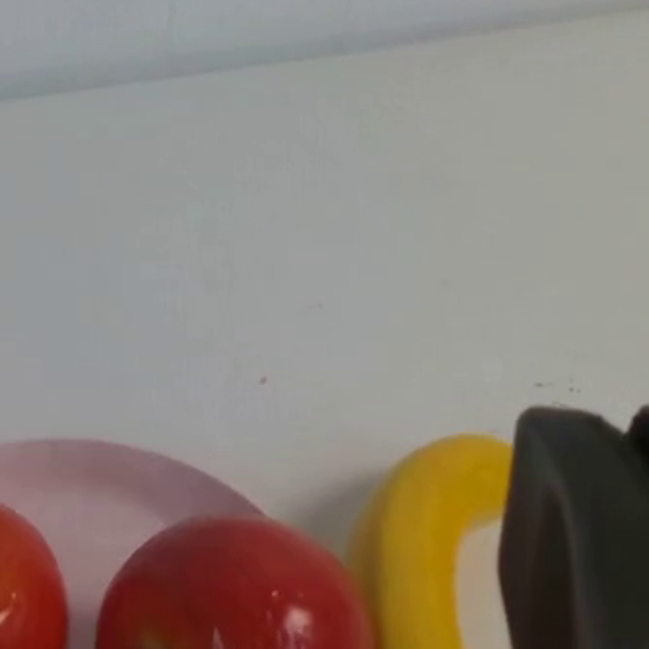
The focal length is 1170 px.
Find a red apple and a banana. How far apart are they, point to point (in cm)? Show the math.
Red apple: at (230, 607), depth ≈ 32.2 cm
Banana: at (445, 490), depth ≈ 41.0 cm
Offset across the image ≈ 8.1 cm
Depth offset = 41.0 - 32.2 = 8.8 cm
Straight-line distance = √(offset across the image² + depth offset²) = √(8.1² + 8.8²) = 12.0 cm
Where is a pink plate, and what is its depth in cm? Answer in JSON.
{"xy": [96, 496], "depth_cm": 44.3}
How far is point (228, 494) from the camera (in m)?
0.44
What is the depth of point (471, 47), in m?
0.75
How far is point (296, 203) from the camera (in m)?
0.61
